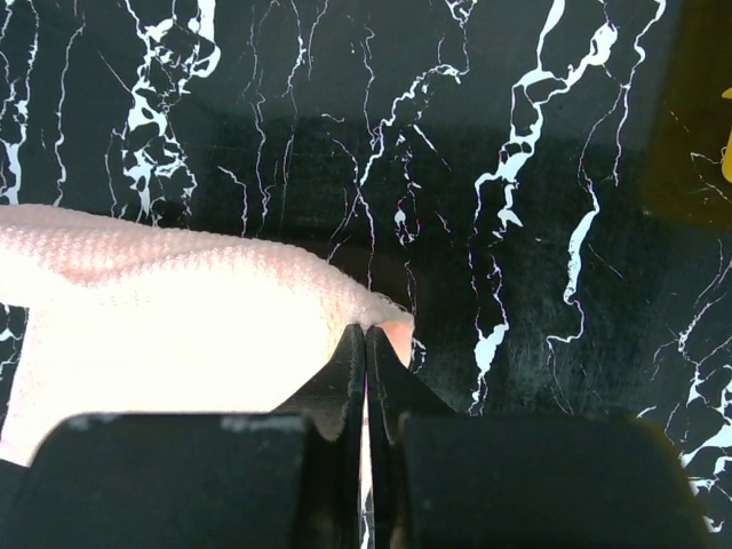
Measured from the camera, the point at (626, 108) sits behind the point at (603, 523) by 19.0 centimeters.
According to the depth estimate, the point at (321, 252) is 25.6 centimeters from the camera.
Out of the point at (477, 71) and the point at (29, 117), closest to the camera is the point at (477, 71).
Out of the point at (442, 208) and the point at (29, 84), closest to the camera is the point at (442, 208).
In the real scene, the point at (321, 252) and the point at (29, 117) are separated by 21.8 centimeters, point to point.
